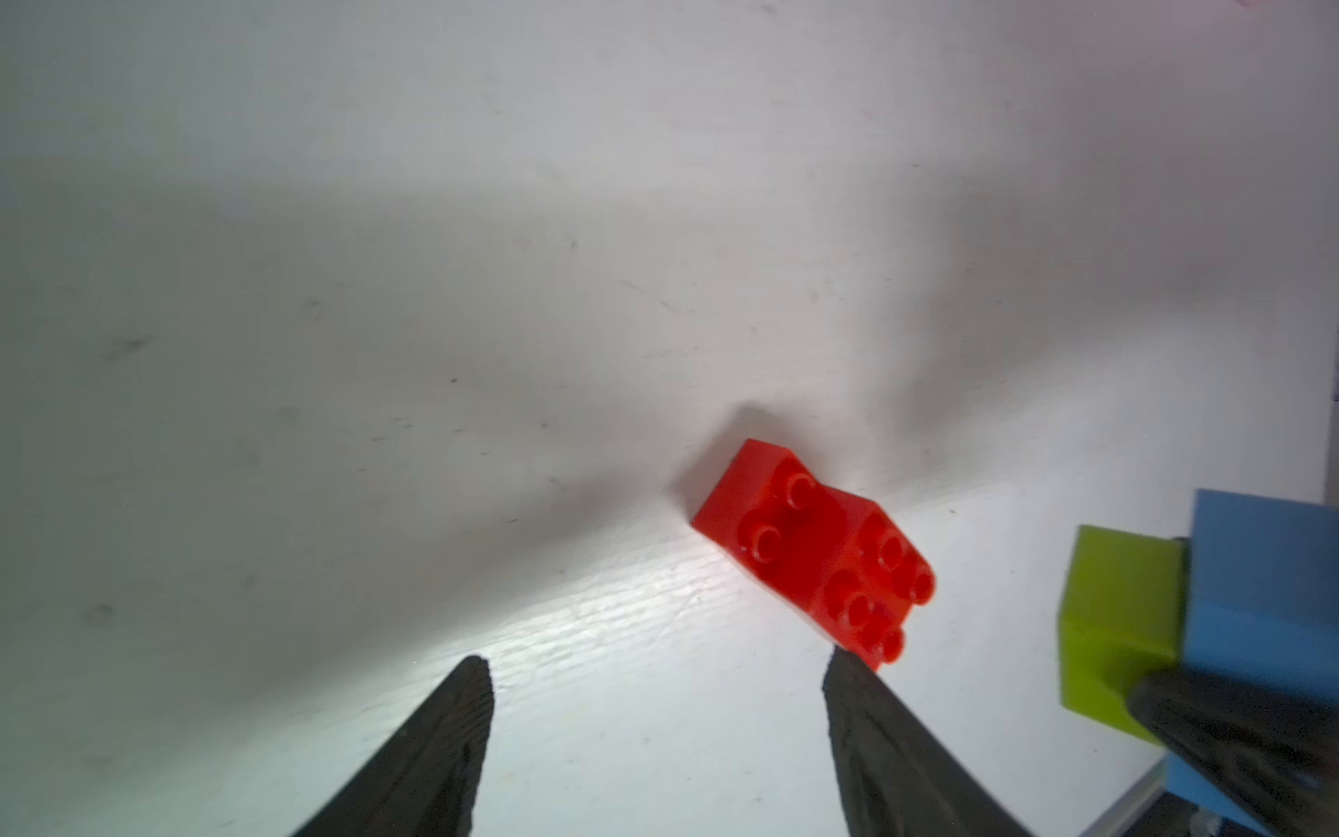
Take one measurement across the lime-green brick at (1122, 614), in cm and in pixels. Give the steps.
Physical size ≈ 4.5 cm
Opposite edges: (1105, 723), (1136, 534)
Apparent size = √((1136 − 1105)² + (723 − 534)²) = 192 px
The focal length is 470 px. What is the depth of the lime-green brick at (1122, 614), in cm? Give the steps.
Distance from the camera = focal length × physical size / apparent size = 470 × 4.5 / 192 = 11.0 cm
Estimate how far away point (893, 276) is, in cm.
15.9
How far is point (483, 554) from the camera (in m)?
0.12
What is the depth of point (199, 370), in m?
0.09
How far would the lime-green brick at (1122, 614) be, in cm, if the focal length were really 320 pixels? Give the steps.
Distance from the camera = focal length × physical size / apparent size = 320 × 4.5 / 192 = 7.5 cm
